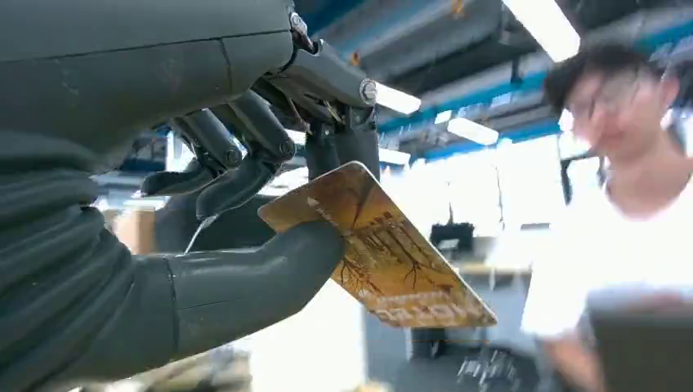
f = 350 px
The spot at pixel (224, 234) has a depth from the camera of 24.5 inches.
